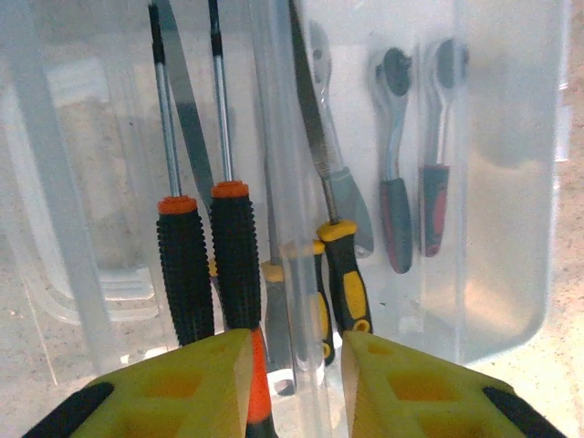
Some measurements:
Give me the depth of point 322,323. [cm] Leave out the unit.
16
What's the straight distance from point 380,234 over to point 239,298 (cm)? Leave out the unit.
17
Using depth, how far is point 245,191 from the orange-collared screwdriver located at 235,265 (cm)? Leave out the unit.
2
How far is the orange-collared screwdriver located at 235,265 from me, looking through this camera (cm)? Leave out the unit.
10
Could you check which is nearer to the camera, point 373,154 or point 88,128?
point 88,128
So how far away from us is point 380,234 in this picture (cm)? Leave out the unit.
25
Which is farther away in this picture, point 69,178 or point 245,191?
point 69,178
